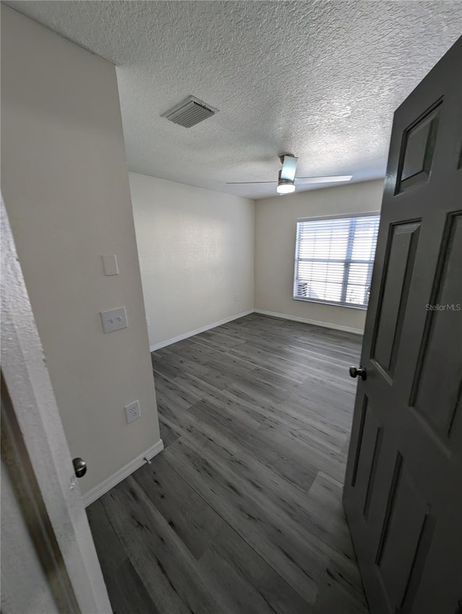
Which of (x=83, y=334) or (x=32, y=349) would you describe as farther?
(x=83, y=334)

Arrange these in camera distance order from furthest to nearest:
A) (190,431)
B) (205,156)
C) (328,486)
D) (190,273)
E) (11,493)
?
1. (190,273)
2. (205,156)
3. (190,431)
4. (328,486)
5. (11,493)

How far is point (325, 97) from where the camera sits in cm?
142

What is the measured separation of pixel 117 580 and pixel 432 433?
1484 millimetres

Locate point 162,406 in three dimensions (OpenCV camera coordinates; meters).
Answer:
(-0.66, 0.96, 2.20)

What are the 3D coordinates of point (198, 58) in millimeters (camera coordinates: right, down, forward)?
(-159, -1226, 1119)

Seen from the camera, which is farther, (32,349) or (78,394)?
(78,394)

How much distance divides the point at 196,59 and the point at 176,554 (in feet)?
8.11

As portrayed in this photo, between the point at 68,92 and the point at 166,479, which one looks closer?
the point at 68,92

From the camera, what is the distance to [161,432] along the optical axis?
74.4 inches

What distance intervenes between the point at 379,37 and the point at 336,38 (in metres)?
0.19

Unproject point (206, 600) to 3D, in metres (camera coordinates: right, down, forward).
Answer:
(-0.11, 1.28, 0.99)

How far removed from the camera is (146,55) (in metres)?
1.10

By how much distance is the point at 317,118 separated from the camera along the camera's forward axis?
1.67m

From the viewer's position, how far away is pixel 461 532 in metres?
0.49

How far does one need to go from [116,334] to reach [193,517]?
1138 millimetres

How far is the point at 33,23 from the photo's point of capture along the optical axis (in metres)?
0.92

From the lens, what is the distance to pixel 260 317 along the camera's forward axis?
480 cm

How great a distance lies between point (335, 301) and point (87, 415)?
12.7 feet

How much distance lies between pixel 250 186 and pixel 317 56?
243 cm

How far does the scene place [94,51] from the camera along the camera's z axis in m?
1.07

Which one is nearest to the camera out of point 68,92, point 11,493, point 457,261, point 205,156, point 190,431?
point 11,493

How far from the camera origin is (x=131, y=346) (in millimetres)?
1431
